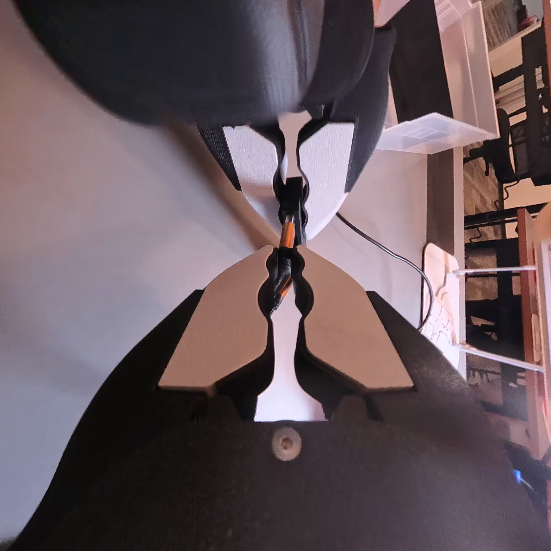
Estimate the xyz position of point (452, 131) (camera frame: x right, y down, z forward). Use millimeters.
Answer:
(233, -189, 315)

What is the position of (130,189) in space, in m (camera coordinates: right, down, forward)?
(-0.096, -0.058, 0.173)

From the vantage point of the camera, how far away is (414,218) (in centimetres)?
42.1

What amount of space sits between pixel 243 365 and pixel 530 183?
189.44 inches

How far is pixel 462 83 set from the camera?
16.03 inches

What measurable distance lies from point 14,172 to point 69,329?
0.090 meters

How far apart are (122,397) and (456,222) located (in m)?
0.664

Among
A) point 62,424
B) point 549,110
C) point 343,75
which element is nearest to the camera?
point 343,75

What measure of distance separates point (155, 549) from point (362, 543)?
0.101ft

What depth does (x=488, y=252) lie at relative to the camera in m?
1.934

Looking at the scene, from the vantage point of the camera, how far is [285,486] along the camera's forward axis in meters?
0.046

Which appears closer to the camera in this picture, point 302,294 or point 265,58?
point 265,58

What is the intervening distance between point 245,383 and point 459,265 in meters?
0.609

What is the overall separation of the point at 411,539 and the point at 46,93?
237 millimetres

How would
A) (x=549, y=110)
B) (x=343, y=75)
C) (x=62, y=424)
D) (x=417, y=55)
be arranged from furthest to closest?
(x=549, y=110)
(x=417, y=55)
(x=62, y=424)
(x=343, y=75)

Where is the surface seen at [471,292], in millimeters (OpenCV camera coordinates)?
(2196, 178, 2757)

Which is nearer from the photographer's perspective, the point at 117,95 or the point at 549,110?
the point at 117,95

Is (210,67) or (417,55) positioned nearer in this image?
(210,67)

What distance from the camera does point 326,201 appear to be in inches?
5.96

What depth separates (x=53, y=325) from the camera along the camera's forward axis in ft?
0.492

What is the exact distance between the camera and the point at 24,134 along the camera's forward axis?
0.143 meters

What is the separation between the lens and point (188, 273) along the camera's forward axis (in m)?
0.195

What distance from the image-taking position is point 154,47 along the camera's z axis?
33 mm
